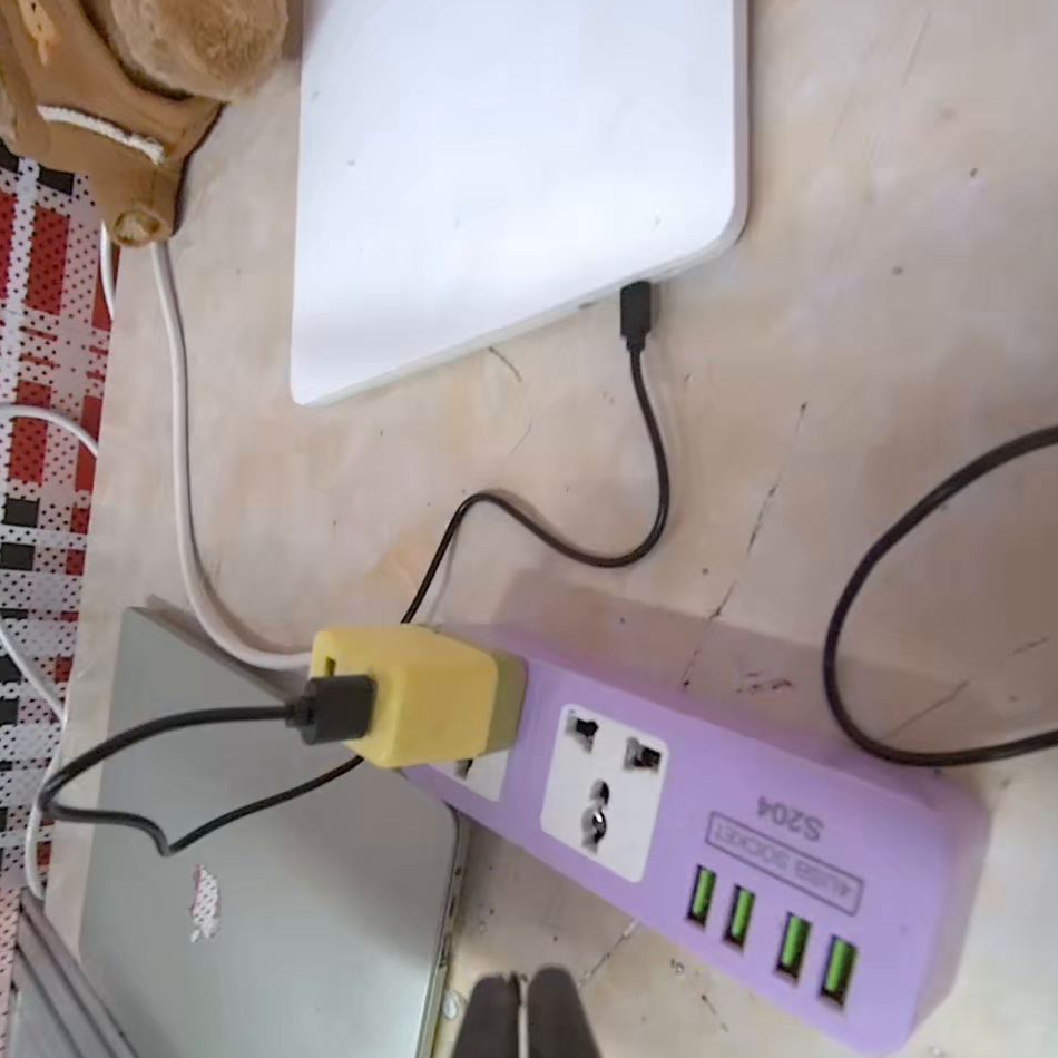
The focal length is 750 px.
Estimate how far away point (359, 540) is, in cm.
31.6
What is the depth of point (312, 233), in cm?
32.8
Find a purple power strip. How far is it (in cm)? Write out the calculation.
Position in the image: (644, 792)
Edge pixels: (510, 749), (960, 940)
Apparent size = √((960 − 510)² + (940 − 749)²) = 489 px
True size ≈ 11.1 cm
Distance from the camera = focal length × true size / apparent size = 750 × 11.1 / 489 = 17.0 cm
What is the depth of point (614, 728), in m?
0.190
